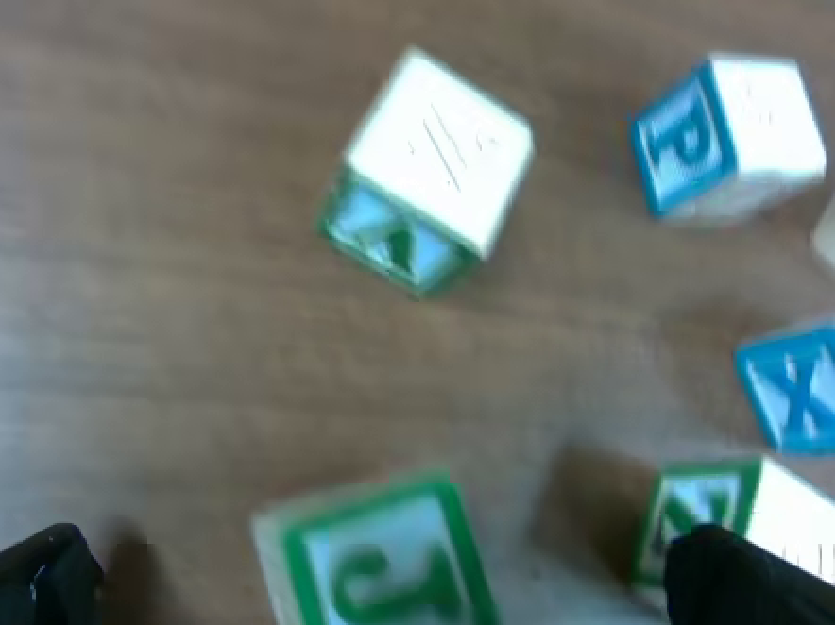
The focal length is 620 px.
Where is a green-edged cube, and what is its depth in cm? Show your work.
Pixel: (437, 157)
Endpoints: (378, 270), (481, 92)
Apparent size = √((481 − 378)² + (270 − 92)²) = 206 px
Actual size ≈ 4.2 cm
Depth = focal length × actual size ÷ apparent size = 620 × 4.2 ÷ 206 = 12.6 cm
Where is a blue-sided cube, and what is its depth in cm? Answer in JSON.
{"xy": [726, 138], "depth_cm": 14.7}
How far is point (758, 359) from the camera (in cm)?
16.1
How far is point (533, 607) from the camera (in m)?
0.134
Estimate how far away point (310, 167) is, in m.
0.144
